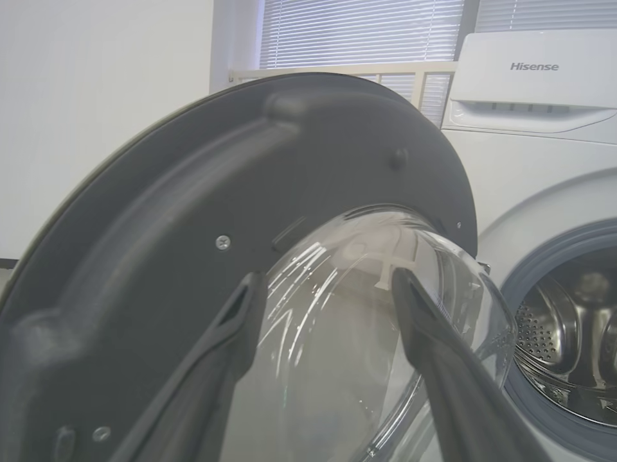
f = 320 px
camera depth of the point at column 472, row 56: 37.7 centimeters
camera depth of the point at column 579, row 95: 32.4 centimeters
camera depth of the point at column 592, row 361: 39.2 centimeters
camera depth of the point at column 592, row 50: 31.5 centimeters
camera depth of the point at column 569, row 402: 40.4 centimeters
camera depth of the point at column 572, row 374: 40.6 centimeters
